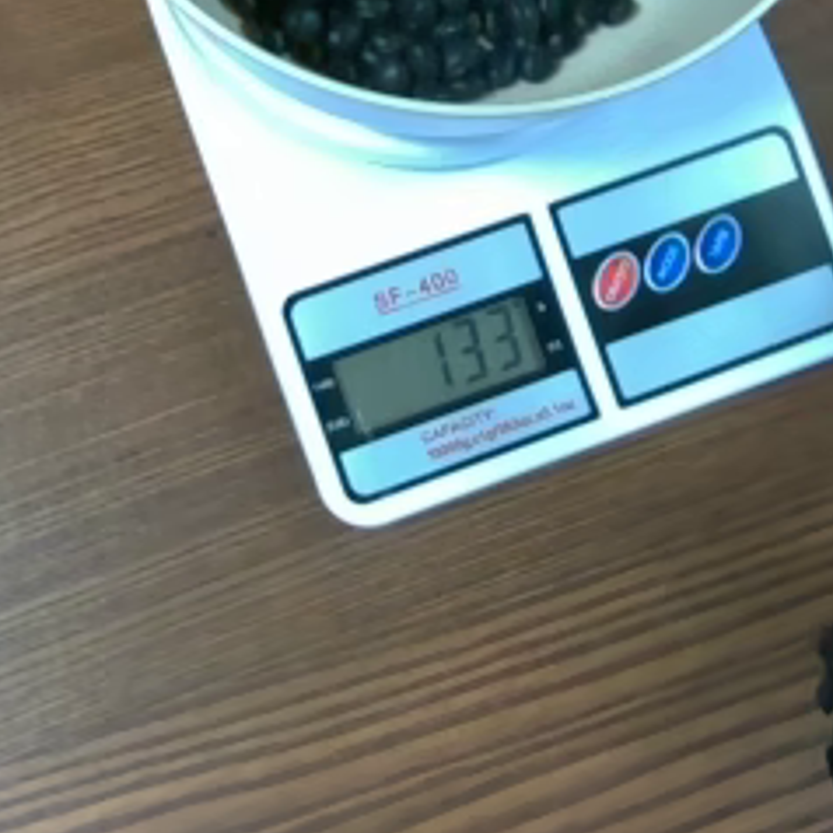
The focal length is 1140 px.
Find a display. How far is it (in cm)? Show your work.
Position in the image: (404, 379)
Opposite edges: (348, 400), (535, 330)
Size in pixels = √((535 − 348)² + (400 − 330)²) = 200 px
Physical size ≈ 5.1 cm
Depth = focal length × physical size ÷ size in pixels = 1140 × 5.1 ÷ 200 = 29.1 cm
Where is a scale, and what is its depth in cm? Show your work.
Position in the image: (526, 292)
Opposite edges: (242, 266), (785, 81)
Size in pixels = √((785 − 242)² + (266 − 81)²) = 574 px
Physical size ≈ 15.1 cm
Depth = focal length × physical size ÷ size in pixels = 1140 × 15.1 ÷ 574 = 30.0 cm
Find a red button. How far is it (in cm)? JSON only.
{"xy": [621, 271], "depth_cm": 29.3}
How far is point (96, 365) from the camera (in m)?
0.30
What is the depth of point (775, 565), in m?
0.30
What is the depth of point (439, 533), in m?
0.30
